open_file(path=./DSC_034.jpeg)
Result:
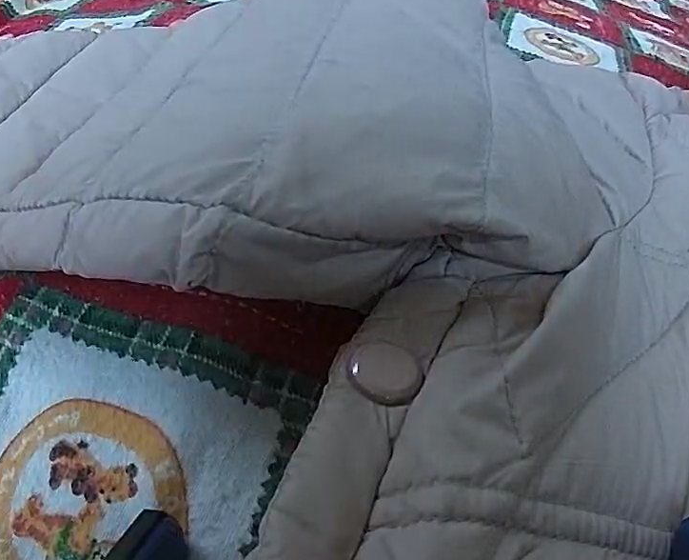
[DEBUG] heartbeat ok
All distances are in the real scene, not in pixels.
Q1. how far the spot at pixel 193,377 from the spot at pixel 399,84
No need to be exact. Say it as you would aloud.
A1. one hundred one millimetres

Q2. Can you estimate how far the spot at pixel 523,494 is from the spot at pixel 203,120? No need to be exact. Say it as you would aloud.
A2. one hundred twenty-eight millimetres

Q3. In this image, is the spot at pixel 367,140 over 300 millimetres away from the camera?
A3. no

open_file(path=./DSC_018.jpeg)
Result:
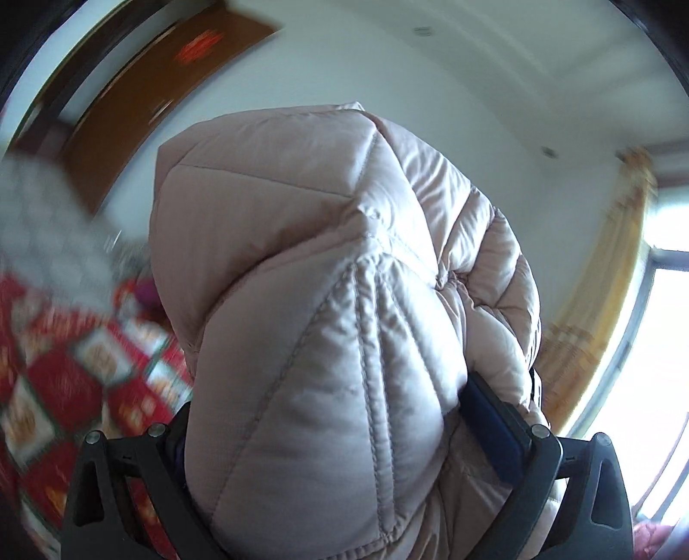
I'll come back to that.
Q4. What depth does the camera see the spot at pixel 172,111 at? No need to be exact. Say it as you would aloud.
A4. one thousand one hundred ninety-two millimetres

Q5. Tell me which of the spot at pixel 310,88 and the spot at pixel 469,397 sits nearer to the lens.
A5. the spot at pixel 469,397

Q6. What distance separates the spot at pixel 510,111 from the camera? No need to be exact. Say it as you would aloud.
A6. one thousand four hundred fifty-six millimetres

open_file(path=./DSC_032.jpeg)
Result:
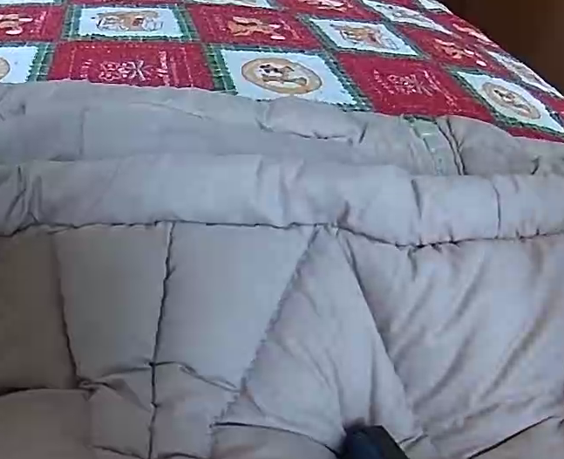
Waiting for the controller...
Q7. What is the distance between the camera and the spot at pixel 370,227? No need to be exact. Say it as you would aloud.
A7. one hundred fifty millimetres

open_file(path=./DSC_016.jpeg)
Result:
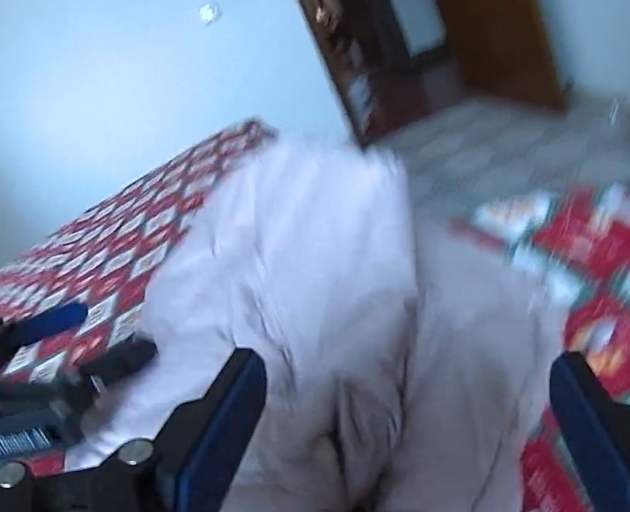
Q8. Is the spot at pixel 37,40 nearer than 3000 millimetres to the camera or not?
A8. yes

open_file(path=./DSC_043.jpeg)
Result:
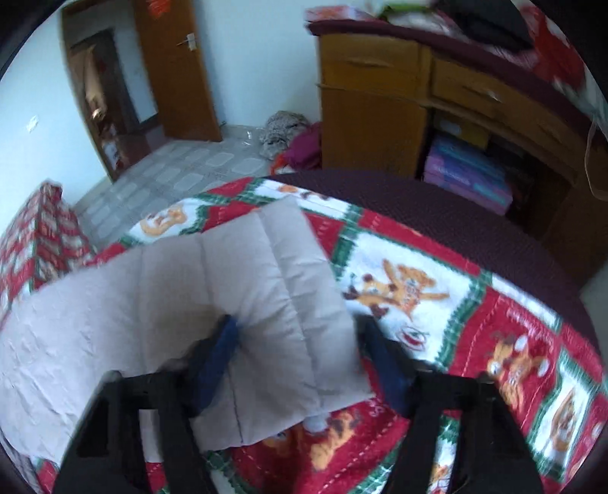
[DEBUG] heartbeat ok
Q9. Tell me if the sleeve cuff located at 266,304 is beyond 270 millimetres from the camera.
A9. no

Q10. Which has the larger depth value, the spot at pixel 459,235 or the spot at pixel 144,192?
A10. the spot at pixel 144,192

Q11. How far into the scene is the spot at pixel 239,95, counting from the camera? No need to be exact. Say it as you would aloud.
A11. one thousand two hundred fifty-one millimetres

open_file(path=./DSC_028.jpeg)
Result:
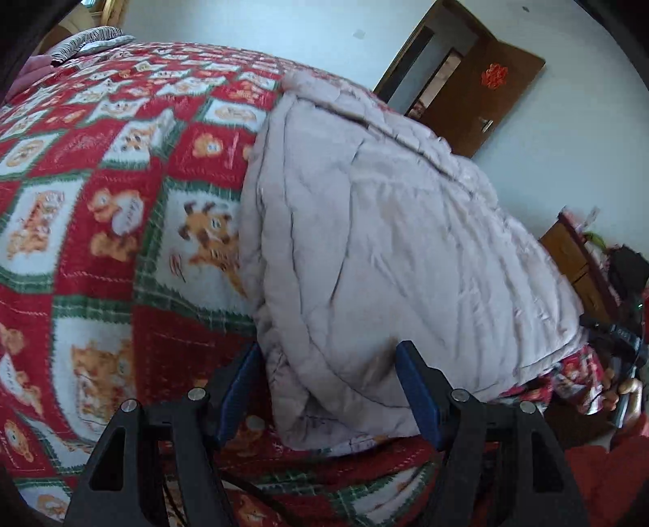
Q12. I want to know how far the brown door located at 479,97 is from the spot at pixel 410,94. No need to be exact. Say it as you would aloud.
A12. one thousand nine hundred forty millimetres

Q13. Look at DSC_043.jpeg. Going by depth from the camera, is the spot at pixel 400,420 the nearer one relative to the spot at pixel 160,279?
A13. yes

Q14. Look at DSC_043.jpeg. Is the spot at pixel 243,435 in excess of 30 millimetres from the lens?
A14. yes

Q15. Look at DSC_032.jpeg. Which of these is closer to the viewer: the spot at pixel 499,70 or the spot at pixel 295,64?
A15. the spot at pixel 295,64

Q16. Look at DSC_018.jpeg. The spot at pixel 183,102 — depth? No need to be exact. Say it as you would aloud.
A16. one thousand one hundred ninety-five millimetres

